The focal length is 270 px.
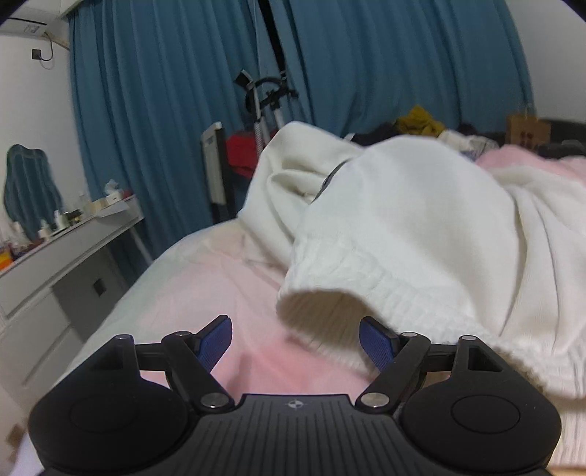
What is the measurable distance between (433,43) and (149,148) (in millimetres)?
1826

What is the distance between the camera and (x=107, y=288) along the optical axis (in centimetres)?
141.6

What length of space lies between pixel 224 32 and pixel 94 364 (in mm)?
1694

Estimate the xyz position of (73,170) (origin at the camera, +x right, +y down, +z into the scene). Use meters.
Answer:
(-1.418, -0.545, 1.237)

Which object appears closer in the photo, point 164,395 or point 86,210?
point 164,395

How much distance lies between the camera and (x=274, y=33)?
1140 mm

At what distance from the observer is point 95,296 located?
130.2cm

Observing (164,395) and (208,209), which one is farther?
(208,209)

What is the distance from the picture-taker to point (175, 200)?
1.487m

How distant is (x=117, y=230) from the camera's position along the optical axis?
1195 mm

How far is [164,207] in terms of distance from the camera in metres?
1.510

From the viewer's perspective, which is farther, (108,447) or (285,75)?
(285,75)

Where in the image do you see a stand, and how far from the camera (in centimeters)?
[267, 106], 110.9 centimeters

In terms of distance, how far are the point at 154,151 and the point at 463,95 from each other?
191.2 cm

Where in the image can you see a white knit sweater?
[414,227]

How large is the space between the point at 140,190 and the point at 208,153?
628 millimetres

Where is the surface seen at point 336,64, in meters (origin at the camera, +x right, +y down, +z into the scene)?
(0.219, -1.032, 1.190)

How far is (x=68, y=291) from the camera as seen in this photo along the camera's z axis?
1.066 m

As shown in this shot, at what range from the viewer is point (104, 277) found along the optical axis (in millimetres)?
1418

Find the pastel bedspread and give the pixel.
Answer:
(227, 293)
